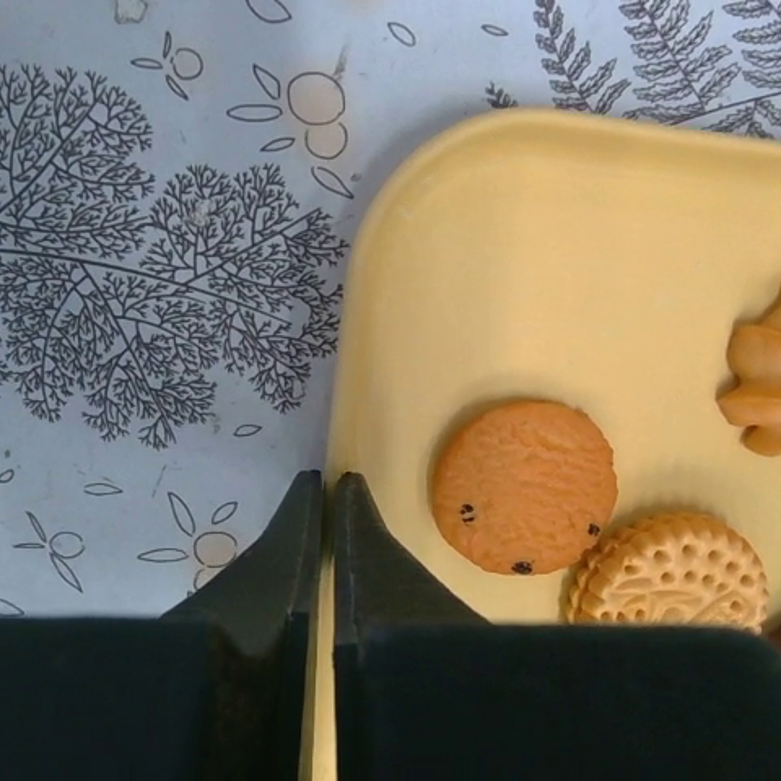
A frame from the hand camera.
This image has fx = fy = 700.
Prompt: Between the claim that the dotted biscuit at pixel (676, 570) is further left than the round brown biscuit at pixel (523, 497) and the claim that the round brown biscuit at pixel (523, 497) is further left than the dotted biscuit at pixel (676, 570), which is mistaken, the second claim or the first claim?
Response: The first claim

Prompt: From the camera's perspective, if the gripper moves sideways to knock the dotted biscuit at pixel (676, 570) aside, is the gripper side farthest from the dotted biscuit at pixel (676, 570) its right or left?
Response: Left

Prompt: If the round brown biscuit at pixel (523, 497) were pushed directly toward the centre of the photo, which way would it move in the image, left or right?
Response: Left

